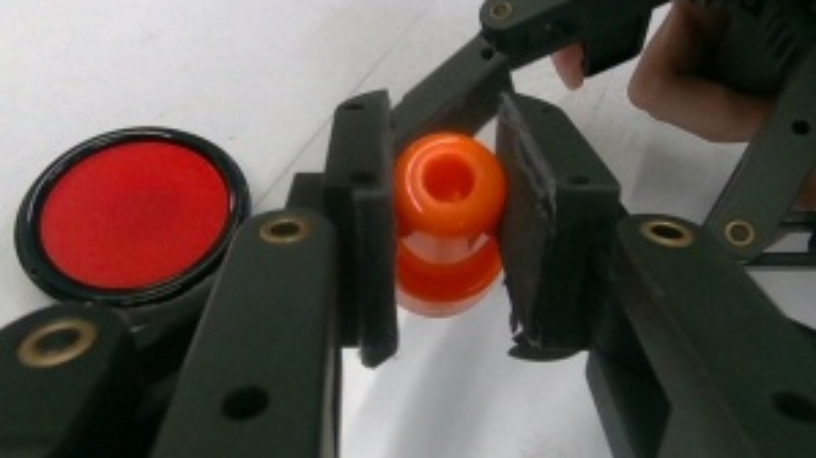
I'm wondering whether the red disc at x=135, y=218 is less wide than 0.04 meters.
No
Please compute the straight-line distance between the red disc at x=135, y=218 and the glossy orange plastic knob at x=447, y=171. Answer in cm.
They're about 11.8 centimeters apart.
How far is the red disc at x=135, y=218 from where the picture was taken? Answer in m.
Around 0.182 meters.
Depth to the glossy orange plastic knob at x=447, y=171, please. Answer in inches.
The camera is 4.2 inches from the glossy orange plastic knob at x=447, y=171.
